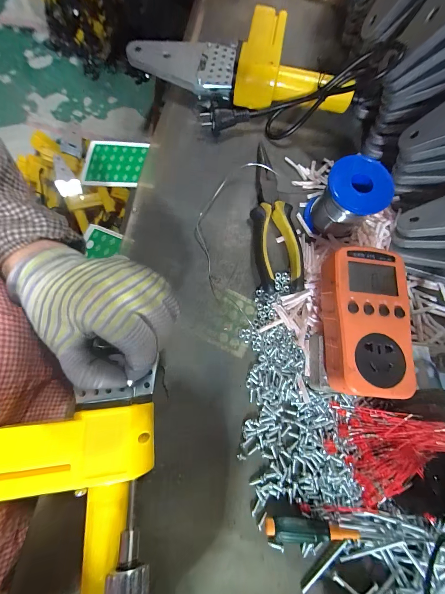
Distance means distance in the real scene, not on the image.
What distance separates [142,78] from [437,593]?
6.528ft

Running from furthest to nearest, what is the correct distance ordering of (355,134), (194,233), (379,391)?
(355,134)
(194,233)
(379,391)

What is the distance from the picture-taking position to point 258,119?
0.990ft

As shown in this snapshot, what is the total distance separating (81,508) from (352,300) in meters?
0.284

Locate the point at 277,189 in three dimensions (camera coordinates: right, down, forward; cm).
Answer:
(6.5, -12.5, 29.0)

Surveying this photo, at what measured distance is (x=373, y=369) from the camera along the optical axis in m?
0.192

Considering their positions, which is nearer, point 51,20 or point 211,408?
point 211,408

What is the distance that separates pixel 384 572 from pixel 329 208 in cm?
33.5

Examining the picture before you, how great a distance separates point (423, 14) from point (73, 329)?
0.391 meters

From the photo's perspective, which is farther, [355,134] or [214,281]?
[355,134]

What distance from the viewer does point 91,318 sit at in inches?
6.24

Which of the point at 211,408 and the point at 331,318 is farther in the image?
the point at 211,408

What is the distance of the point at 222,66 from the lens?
28.9 centimetres

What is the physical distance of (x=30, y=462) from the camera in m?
0.165

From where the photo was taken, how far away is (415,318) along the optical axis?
0.273 m

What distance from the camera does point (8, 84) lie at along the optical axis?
1.370m

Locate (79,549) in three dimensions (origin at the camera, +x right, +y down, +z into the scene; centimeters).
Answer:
(-11.4, 20.2, 19.9)

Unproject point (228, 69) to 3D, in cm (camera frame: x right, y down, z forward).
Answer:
(0.7, -25.9, 28.4)

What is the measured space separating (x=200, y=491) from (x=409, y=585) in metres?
0.189

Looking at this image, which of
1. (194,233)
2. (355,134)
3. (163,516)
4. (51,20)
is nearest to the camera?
(163,516)

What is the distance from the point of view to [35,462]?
0.165 metres

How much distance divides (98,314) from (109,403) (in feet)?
0.232

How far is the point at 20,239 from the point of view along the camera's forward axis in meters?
0.191
